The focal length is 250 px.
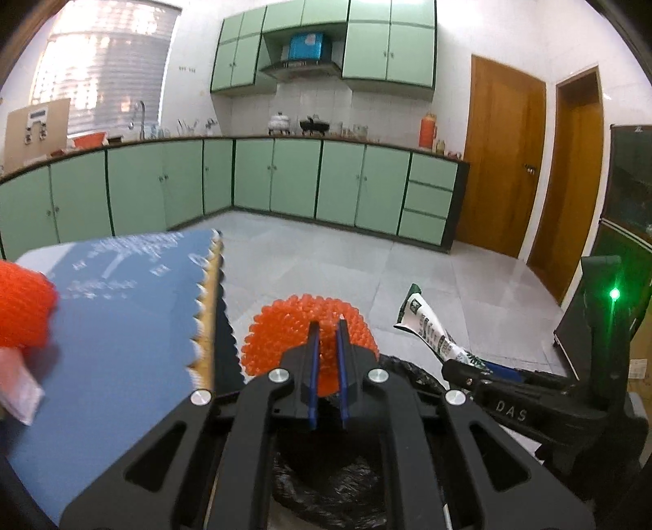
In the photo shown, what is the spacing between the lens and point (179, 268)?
302 millimetres

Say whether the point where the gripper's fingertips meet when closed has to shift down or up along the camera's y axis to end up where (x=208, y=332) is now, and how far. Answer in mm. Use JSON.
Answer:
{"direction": "down", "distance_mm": 33}

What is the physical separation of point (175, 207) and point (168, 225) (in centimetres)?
16.2

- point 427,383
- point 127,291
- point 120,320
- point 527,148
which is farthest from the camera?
point 527,148

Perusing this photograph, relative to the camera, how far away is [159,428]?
5.1 centimetres

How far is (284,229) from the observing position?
6.780ft

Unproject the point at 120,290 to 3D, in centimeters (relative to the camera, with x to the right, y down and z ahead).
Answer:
(-26.1, 2.9, 23.4)

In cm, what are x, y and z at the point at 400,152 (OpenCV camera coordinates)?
(56.5, -89.8, 175.6)

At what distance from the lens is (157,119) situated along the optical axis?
1.67 m

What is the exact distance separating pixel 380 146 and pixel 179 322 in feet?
6.41

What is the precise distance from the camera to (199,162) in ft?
6.03

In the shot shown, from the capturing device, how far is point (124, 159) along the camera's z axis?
1137 mm

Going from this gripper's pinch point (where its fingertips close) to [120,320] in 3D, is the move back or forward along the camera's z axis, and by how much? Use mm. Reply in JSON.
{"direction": "forward", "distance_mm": 62}

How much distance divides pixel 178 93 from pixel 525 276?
382.1 centimetres

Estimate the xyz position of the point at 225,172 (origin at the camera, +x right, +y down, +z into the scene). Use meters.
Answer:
(-1.009, -0.940, 2.208)

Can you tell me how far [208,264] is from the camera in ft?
1.14

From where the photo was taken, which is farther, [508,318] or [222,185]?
[222,185]

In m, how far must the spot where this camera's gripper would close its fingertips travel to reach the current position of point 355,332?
0.02

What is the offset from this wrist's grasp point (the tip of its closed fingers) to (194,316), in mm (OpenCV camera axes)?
(-142, 17, 106)

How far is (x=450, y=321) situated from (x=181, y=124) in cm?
286.6

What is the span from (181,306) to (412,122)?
254.4 centimetres

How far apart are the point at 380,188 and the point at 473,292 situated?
3.513ft

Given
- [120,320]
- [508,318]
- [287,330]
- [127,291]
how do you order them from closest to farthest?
[287,330] < [120,320] < [127,291] < [508,318]

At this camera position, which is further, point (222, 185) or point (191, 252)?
point (222, 185)

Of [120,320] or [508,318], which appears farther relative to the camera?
[508,318]

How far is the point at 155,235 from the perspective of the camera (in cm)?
38.7

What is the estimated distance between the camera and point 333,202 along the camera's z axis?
211.0 centimetres
